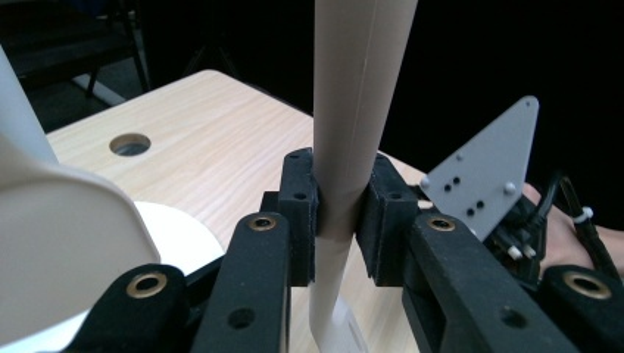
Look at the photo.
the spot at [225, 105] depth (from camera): 547 mm
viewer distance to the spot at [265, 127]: 524 mm
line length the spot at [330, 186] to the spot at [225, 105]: 499 mm
